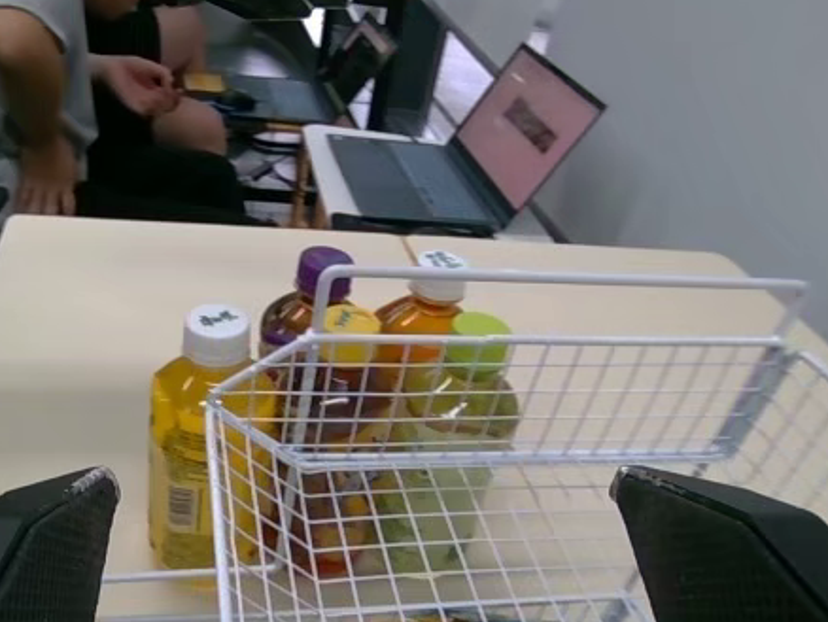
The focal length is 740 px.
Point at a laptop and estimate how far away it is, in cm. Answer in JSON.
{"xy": [469, 182], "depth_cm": 114.0}
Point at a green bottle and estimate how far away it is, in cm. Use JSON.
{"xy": [460, 403], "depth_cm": 35.9}
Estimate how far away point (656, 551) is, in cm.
9.4
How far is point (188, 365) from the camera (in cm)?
35.7
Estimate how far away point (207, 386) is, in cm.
34.7
